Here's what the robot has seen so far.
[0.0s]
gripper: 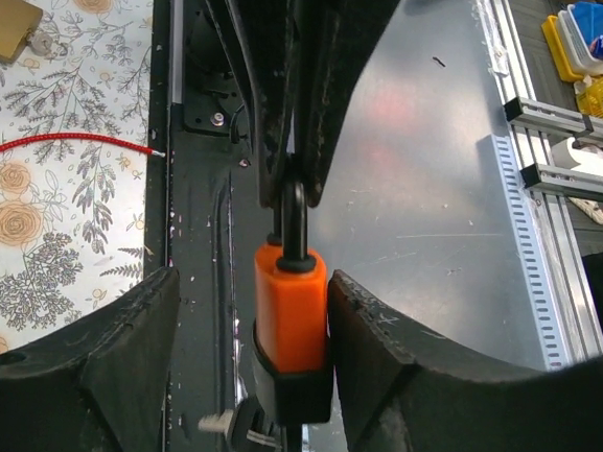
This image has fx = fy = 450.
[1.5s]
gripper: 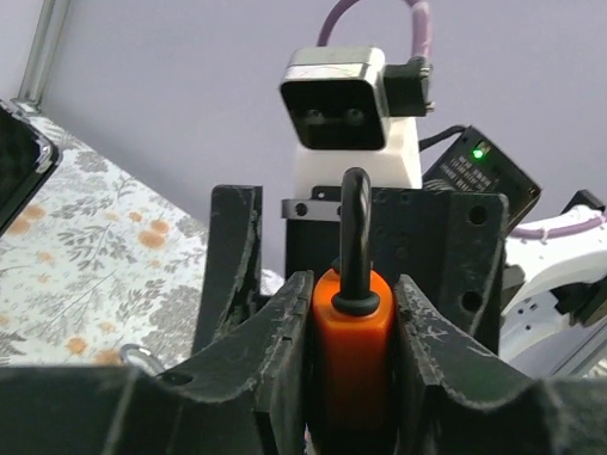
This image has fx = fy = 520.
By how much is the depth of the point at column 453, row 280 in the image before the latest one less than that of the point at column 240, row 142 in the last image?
313 mm.
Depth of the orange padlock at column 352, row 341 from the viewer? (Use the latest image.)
112 mm.
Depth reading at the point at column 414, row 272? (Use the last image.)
205 mm.
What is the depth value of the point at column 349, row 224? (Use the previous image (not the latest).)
513 mm.
